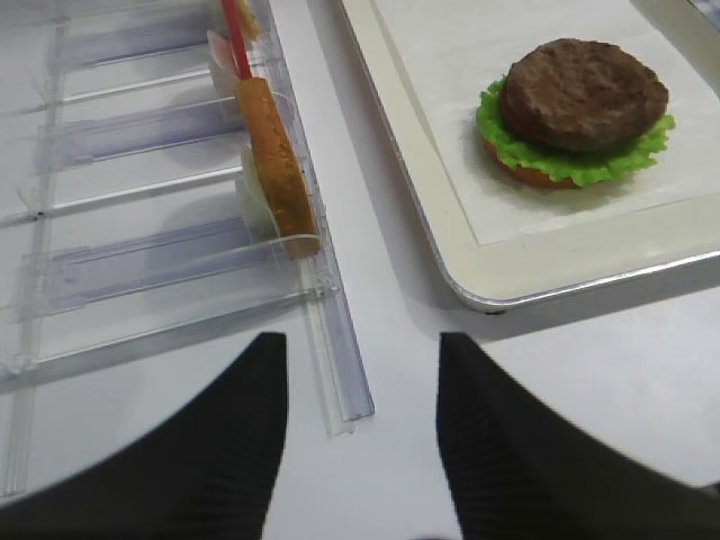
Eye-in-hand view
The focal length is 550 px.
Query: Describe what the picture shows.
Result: A partly assembled burger sits on a paper-lined, cream-coloured tray beside a clear plastic rack holding brown and red items, with two dark gripper fingers at the bottom edge.
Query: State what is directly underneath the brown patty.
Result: A green lettuce leaf is directly underneath the brown patty.
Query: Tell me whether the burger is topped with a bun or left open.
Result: Left open, no top bun
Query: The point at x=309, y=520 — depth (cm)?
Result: 25.5 cm
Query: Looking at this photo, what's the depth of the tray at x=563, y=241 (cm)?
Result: 32.9 cm
